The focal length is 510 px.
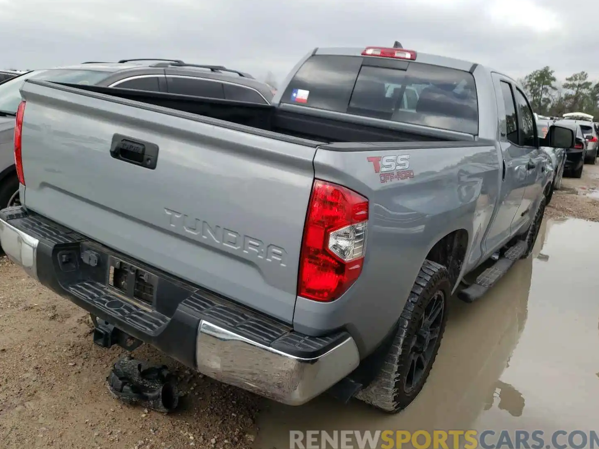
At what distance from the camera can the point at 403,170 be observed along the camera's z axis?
2.23m

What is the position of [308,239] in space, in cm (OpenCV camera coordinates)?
(3, 5, 191)

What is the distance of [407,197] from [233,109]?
2140mm

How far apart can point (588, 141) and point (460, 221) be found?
18.8 metres

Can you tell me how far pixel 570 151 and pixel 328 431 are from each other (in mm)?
13367

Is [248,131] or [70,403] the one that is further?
[70,403]

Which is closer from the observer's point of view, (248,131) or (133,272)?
(248,131)

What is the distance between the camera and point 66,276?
100 inches

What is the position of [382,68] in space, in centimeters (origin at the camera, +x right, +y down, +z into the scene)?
(64, -119, 387)

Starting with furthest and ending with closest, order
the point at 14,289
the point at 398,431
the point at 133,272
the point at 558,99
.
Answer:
1. the point at 558,99
2. the point at 14,289
3. the point at 398,431
4. the point at 133,272

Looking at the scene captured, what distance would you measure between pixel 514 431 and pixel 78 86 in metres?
3.22

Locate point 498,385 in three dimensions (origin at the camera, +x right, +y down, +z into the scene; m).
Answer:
(1.33, 1.08, 3.41)

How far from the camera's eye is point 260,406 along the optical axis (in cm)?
295

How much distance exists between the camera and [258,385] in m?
1.99

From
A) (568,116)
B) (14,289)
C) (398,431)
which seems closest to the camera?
(398,431)

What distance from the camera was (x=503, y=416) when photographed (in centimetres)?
310

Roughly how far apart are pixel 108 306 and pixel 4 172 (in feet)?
9.24

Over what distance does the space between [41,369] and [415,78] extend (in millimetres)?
3157

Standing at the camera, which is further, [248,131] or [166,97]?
[166,97]

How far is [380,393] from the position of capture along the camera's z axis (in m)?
2.71

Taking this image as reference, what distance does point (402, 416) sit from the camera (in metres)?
3.00

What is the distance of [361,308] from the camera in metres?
2.11

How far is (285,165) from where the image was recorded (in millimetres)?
1927
